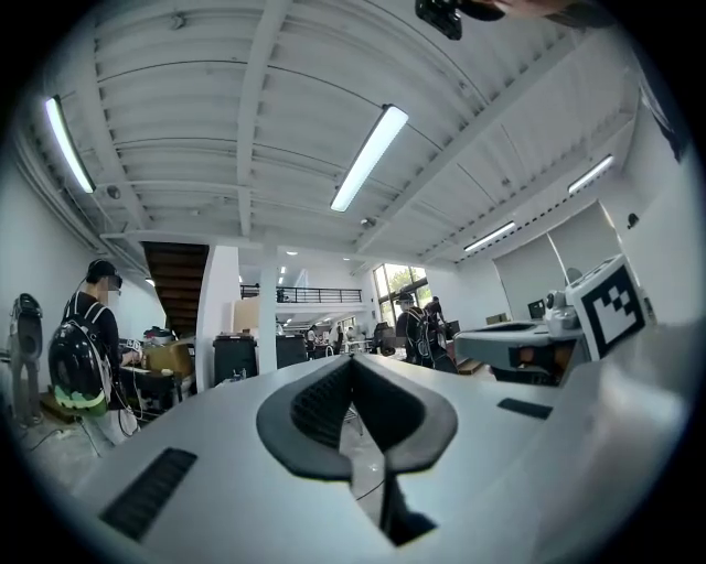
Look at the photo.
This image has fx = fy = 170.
Is the surface at (386, 138) or is the surface at (227, 324) the farther one from the camera?
The surface at (227, 324) is further.
Is the surface at (406, 152) or is the surface at (235, 310) the farther one from the camera?
The surface at (235, 310) is further.
Is the surface at (297, 347) or is the surface at (463, 229) the farther one from the camera?
The surface at (463, 229) is further.
Find the distance between the surface at (235, 310) and the surface at (406, 152). Round it.
Looks like 4.3m.
Depth of the surface at (395, 258) from the viewer? Round it.
About 3.5m.
